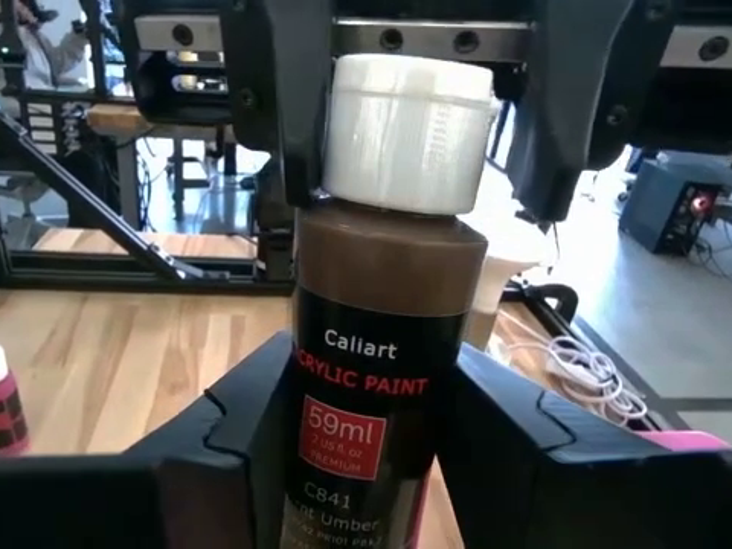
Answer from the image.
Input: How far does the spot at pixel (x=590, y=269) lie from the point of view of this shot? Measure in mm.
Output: 3024 millimetres
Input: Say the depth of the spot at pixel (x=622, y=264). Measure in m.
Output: 3.126 metres
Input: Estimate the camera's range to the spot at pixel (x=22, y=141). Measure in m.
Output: 0.514 metres
